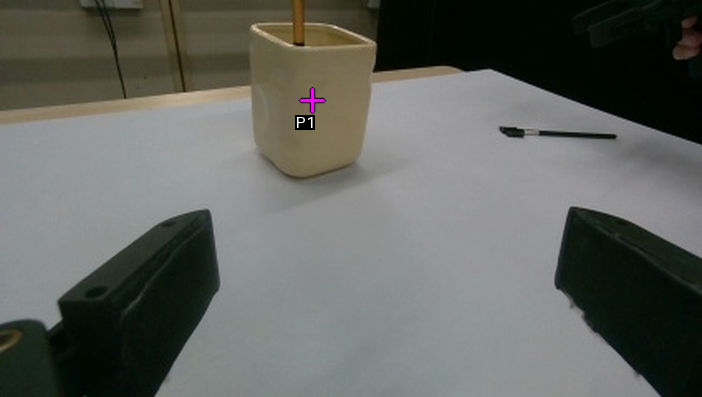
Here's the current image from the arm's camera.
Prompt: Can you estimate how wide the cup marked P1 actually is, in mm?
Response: ~98 millimetres.

